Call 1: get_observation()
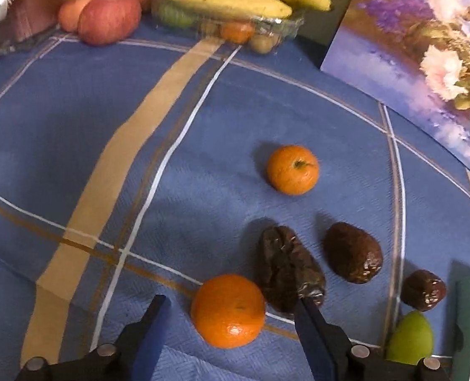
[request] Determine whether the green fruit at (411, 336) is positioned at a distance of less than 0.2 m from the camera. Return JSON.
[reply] {"answer": true}
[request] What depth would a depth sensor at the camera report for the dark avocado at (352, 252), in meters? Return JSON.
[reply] {"answer_m": 0.144}
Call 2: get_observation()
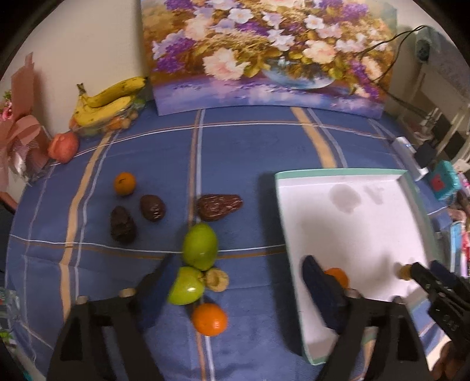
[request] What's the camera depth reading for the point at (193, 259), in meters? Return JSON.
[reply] {"answer_m": 0.170}
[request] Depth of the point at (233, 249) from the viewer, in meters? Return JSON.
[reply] {"answer_m": 0.203}
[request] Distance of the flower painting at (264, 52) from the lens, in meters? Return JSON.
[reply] {"answer_m": 0.248}
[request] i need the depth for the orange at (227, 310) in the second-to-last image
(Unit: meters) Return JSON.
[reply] {"answer_m": 0.107}
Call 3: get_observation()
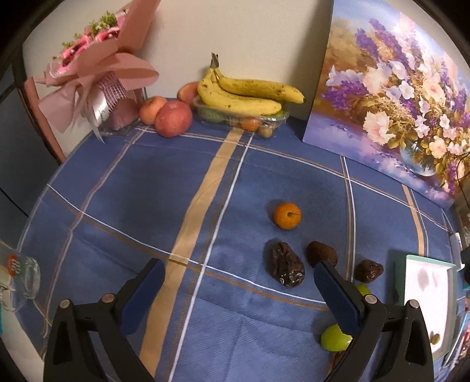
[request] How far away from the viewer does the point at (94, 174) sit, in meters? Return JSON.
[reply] {"answer_m": 0.263}
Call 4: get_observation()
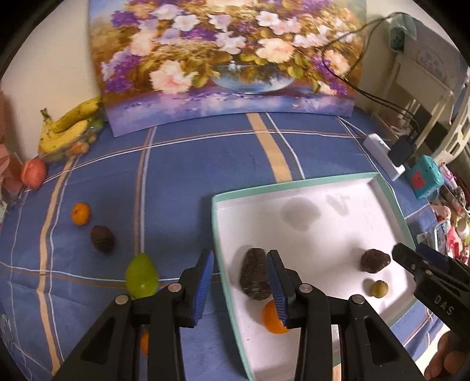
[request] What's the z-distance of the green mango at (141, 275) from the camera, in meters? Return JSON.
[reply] {"answer_m": 0.156}
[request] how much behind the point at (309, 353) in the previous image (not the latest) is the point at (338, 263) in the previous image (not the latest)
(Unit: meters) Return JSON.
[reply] {"answer_m": 0.062}
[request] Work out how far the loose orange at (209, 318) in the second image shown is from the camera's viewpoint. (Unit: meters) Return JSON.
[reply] {"answer_m": 0.144}
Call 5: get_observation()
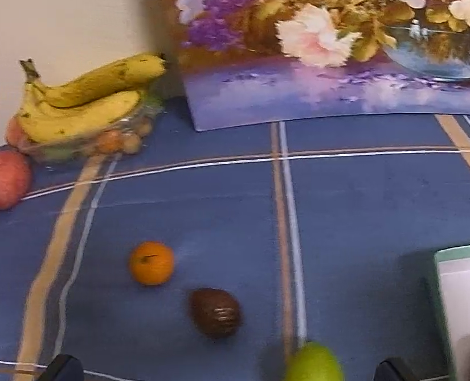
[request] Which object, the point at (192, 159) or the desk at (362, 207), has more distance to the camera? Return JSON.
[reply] {"answer": "point at (192, 159)"}
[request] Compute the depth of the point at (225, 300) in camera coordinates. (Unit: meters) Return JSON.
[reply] {"answer_m": 0.224}
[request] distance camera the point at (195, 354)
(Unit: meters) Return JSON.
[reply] {"answer_m": 0.224}
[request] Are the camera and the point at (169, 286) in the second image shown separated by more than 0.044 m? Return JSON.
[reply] {"answer": true}
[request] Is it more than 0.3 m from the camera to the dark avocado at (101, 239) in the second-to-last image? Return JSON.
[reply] {"answer": false}
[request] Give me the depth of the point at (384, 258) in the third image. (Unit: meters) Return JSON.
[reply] {"answer_m": 0.210}
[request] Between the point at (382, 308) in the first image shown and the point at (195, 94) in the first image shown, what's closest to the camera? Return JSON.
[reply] {"answer": "point at (382, 308) in the first image shown"}
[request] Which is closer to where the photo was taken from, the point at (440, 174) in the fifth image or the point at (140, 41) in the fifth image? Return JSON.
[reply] {"answer": "point at (440, 174) in the fifth image"}
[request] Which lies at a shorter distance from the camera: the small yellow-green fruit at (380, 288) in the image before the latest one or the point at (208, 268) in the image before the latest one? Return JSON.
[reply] {"answer": "point at (208, 268) in the image before the latest one"}
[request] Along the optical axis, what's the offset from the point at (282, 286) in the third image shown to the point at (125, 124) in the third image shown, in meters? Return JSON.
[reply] {"answer_m": 0.127}
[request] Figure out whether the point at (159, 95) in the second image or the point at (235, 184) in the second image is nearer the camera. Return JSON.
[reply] {"answer": "point at (235, 184) in the second image"}
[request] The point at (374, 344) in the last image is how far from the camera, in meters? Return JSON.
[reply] {"answer_m": 0.206}
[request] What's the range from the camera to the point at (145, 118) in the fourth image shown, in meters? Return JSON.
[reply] {"answer_m": 0.297}
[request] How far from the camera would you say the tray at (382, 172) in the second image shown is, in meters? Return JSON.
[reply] {"answer_m": 0.234}
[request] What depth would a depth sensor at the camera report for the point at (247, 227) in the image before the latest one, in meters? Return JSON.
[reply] {"answer_m": 0.216}
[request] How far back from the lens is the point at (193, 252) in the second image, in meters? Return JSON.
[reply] {"answer_m": 0.171}
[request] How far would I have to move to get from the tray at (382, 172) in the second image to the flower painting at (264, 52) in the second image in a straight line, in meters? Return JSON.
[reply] {"answer_m": 0.309}
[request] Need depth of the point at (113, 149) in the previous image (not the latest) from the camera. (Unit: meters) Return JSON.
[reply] {"answer_m": 0.281}
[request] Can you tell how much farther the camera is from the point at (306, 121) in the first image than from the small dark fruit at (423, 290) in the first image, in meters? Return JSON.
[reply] {"answer_m": 0.080}
